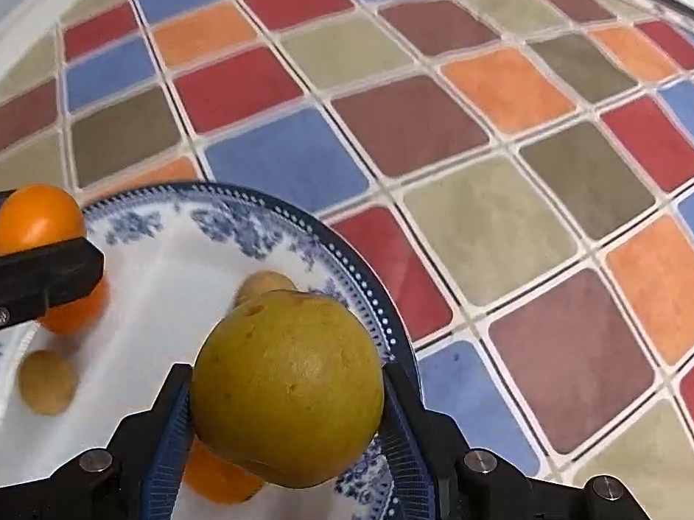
### Can the hand, opened 30mm, get around the yellow-green fruit? Return a boolean.
False

### Please tell me the depth of the yellow-green fruit as seen from the camera.
Approx. 94mm

